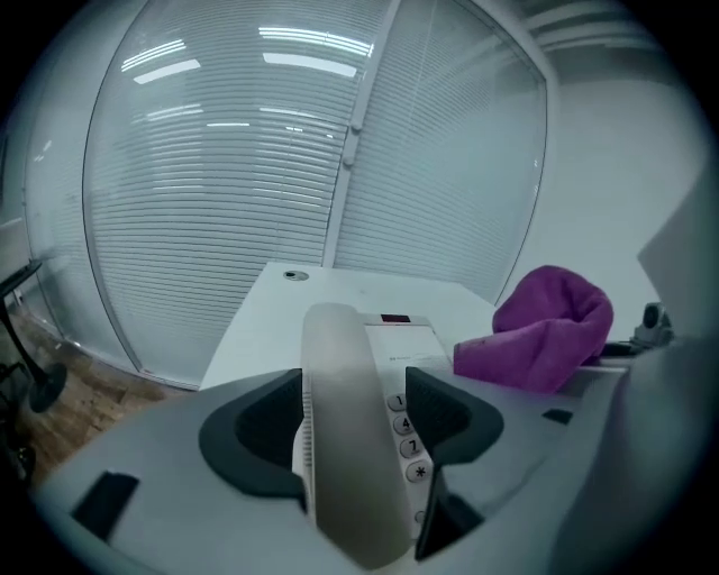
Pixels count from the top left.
Let me know how far beyond point (420, 399) point (296, 307) sits along the viewing direction. Measure in cm. Tell me briefly.
23.5 cm, approximately.
i need the depth for point (435, 256)
Measure in cm. Tell me briefly.
Roughly 66.5 cm.
Depth to point (460, 382), please. Measure in cm. Tell me briefly.
That's 6.4 cm.
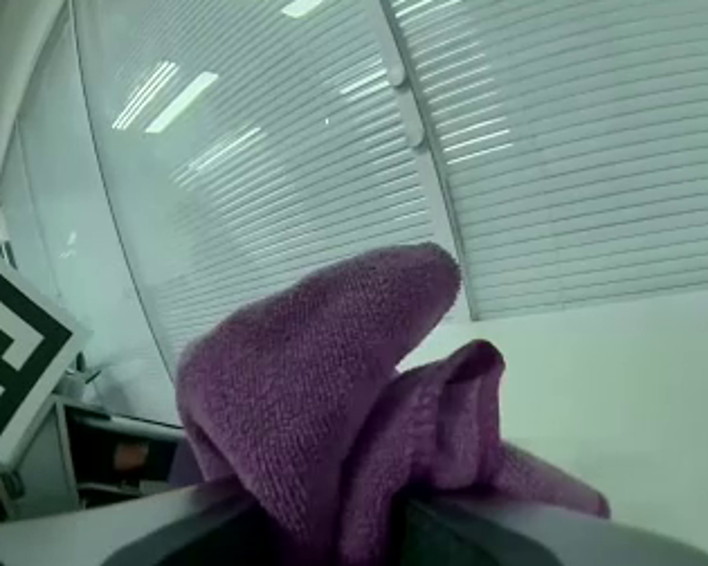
Let me know how far beyond the cloth at pixel (340, 405) point (95, 160) sits along the viewing direction. Measure in cm. Tell me briefly.
94.0 cm, approximately.
i need the depth for point (315, 448)
Measure in cm. Tell me briefly.
Roughly 7.9 cm.
Depth to point (349, 423), please. Measure in cm. Tell me briefly.
That's 8.5 cm.
